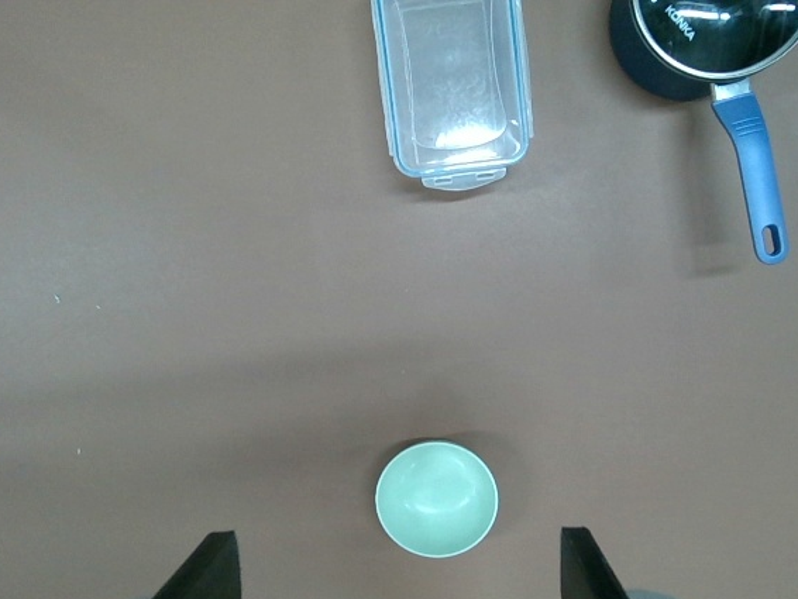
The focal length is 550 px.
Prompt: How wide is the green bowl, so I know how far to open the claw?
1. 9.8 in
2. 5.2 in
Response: 2.

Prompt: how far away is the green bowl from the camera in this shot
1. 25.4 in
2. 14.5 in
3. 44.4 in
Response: 1.

